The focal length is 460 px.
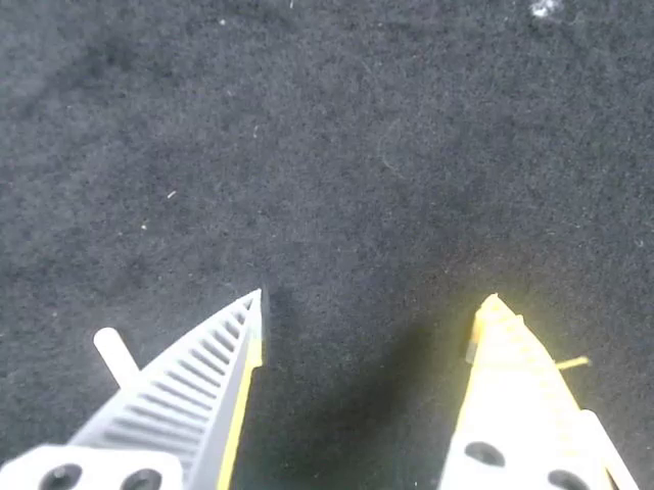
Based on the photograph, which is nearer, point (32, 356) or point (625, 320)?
point (32, 356)

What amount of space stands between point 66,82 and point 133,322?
6.7cm

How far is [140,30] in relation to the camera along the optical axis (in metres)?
0.123

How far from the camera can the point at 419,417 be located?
0.517 ft

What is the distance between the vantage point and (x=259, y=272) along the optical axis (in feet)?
0.455

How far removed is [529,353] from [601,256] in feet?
0.270

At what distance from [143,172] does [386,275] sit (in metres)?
0.079

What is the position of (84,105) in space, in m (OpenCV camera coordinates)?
(-0.064, -0.037, 0.123)

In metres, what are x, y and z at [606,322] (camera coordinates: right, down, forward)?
(0.102, 0.028, 0.169)

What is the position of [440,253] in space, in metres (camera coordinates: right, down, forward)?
(0.038, 0.003, 0.151)

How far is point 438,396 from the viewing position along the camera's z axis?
0.519ft

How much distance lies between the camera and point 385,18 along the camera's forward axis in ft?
0.448

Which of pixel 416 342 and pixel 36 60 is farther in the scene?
pixel 416 342

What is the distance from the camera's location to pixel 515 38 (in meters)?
0.146

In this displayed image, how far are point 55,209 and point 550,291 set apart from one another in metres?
0.158

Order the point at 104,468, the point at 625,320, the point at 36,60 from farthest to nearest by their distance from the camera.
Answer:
the point at 625,320 → the point at 36,60 → the point at 104,468

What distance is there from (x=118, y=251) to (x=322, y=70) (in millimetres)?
78

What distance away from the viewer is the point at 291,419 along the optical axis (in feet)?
0.484

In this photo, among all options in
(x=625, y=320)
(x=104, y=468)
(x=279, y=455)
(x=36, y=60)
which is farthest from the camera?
(x=625, y=320)

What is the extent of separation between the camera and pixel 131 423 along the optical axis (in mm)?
79

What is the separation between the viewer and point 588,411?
0.568 ft

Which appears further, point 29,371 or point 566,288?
point 566,288

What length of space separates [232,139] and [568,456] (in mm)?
109
